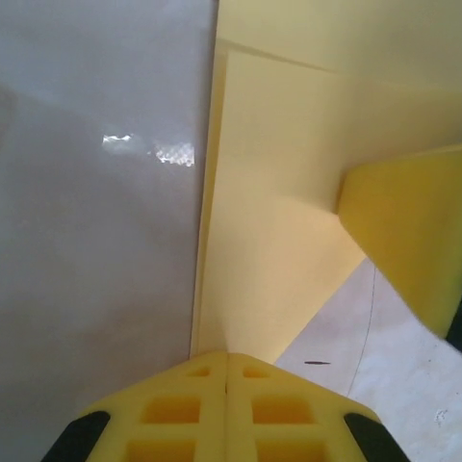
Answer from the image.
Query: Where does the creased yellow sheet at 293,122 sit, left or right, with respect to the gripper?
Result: right
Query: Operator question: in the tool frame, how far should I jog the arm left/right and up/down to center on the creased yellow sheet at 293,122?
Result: 0.015m to the right / 0.057m up
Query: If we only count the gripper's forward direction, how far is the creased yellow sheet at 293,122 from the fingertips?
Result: 0.018m
